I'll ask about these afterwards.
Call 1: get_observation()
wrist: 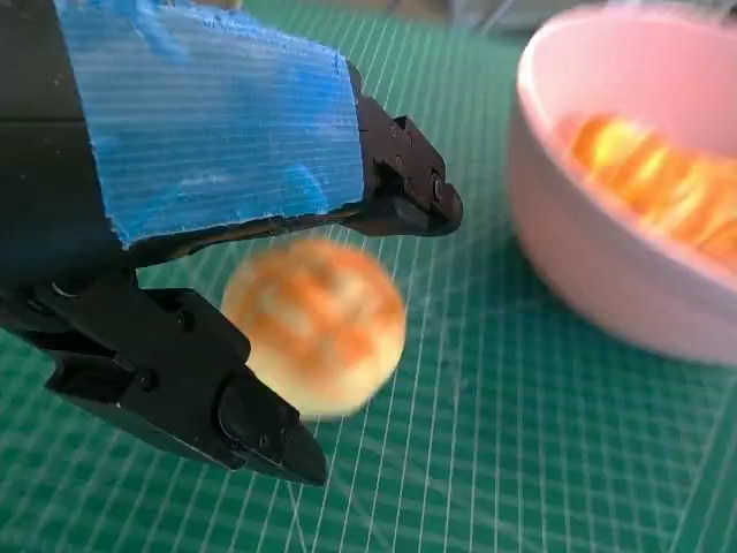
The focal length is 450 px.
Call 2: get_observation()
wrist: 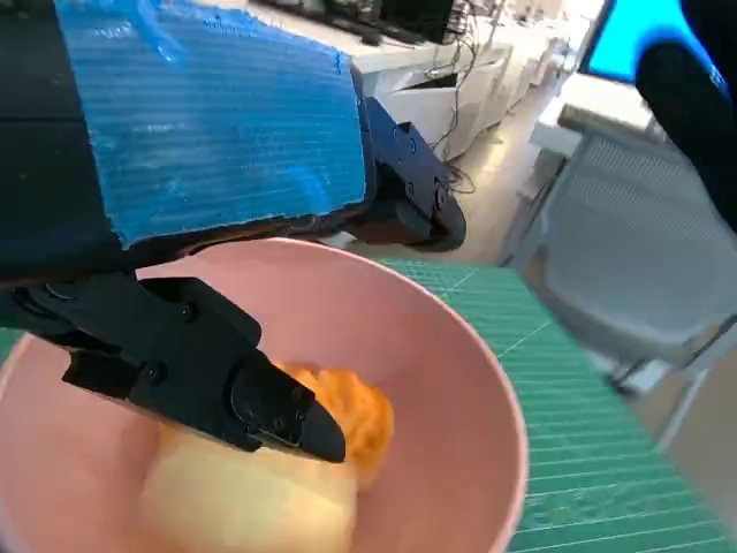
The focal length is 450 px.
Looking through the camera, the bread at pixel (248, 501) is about 16cm away.
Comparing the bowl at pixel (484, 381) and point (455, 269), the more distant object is point (455, 269).
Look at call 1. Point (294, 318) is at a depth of 16cm.
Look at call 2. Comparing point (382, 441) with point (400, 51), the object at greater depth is point (400, 51).
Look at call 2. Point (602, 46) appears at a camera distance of 93cm.
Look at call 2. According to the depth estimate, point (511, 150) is 323cm from the camera.
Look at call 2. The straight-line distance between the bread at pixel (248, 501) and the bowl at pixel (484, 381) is 11cm.
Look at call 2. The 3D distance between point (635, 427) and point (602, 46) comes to 89cm.
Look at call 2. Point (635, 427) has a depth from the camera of 33cm.
